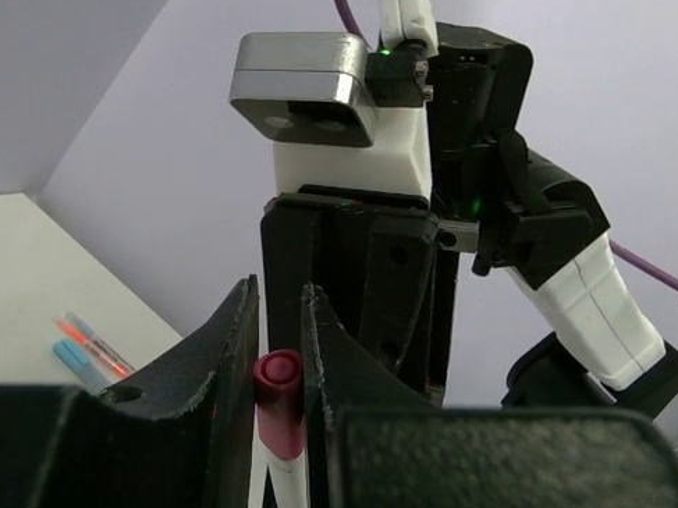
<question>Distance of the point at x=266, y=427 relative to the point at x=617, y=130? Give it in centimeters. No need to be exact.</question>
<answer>Just about 80 centimeters.</answer>
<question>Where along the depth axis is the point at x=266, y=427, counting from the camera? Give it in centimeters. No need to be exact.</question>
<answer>It's 13 centimeters away.</answer>
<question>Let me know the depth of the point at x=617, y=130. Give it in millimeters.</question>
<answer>Approximately 786 millimeters.</answer>
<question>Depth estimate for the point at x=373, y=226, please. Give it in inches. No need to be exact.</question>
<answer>The camera is 7 inches from the point at x=373, y=226.</answer>
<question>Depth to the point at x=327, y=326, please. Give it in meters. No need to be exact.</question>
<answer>The depth is 0.11 meters.</answer>
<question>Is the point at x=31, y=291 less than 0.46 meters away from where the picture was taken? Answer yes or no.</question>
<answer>no</answer>
